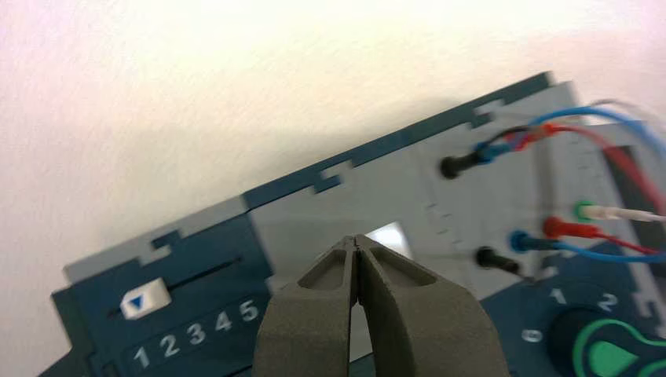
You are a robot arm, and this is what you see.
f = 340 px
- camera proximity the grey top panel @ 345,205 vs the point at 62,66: The grey top panel @ 345,205
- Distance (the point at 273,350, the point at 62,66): 307 mm
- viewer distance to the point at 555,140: 207 mm
